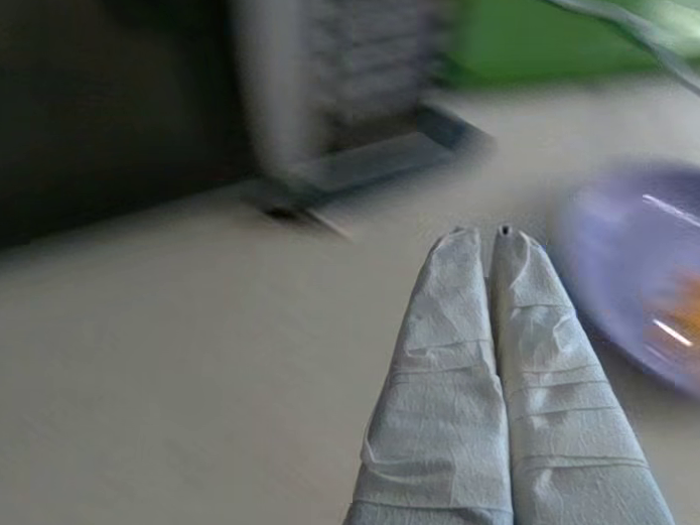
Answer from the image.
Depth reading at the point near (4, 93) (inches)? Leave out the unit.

12.6

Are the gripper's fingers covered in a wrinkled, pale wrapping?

Yes, they are.

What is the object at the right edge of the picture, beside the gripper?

A purple plate or shallow bowl

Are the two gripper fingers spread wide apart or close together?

Close together

